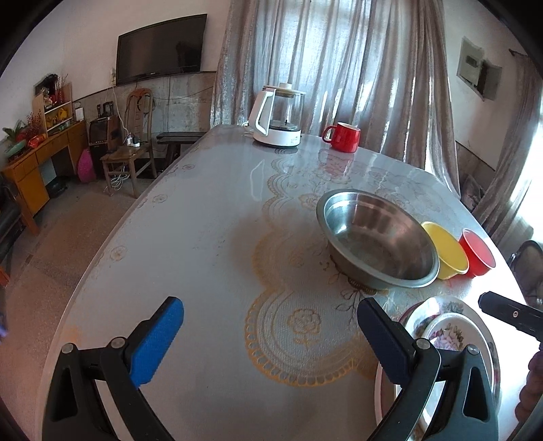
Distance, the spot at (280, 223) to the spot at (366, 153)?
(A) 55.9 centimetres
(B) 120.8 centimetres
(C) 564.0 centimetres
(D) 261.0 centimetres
A
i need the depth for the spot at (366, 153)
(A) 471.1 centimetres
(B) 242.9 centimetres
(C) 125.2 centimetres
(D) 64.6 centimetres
D
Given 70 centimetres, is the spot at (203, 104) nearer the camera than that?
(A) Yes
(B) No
B
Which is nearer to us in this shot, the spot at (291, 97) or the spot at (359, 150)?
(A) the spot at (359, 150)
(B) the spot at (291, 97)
B
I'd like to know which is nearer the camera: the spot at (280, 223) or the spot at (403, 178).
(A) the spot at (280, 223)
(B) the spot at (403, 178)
A
